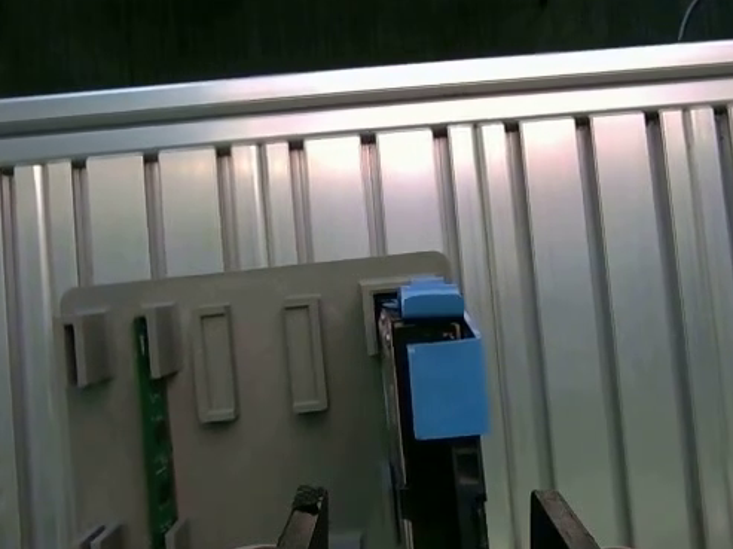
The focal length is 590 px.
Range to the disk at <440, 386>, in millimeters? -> 158 millimetres
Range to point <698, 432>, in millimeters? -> 313 millimetres
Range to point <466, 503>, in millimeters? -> 163 millimetres
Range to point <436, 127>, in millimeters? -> 321 millimetres
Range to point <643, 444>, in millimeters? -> 314 millimetres
